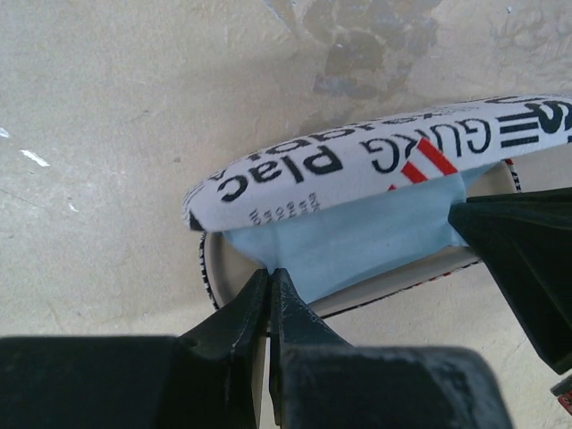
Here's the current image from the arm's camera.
Between pixel (219, 23) and the light-blue cloth near (357, 236), how far is it?
111 millimeters.
Between pixel (513, 122) and the open printed case near (357, 156), how far is it?
49 millimeters.
Between pixel (419, 252) and pixel (366, 87), how far is it?
86 millimeters.
Between pixel (358, 39) and pixel (544, 346), how far is it?
149 millimeters.
Find the depth of the open printed case near (357, 156).
95 millimeters.
Find the distance between the light-blue cloth near (357, 236) and the camera.
166 millimeters.
